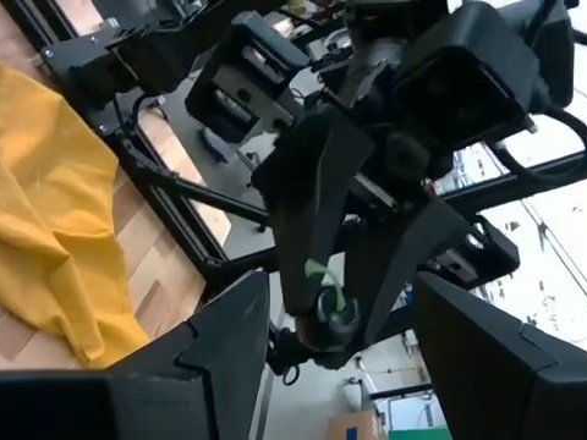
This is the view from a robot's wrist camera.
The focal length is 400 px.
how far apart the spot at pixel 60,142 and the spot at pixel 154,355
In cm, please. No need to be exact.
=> roughly 54 centimeters
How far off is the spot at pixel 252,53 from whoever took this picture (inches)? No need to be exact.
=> Somewhere near 7 inches.
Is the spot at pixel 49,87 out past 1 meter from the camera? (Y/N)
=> N
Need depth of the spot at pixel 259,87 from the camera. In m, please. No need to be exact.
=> About 0.19 meters.
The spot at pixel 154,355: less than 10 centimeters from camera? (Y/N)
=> Y
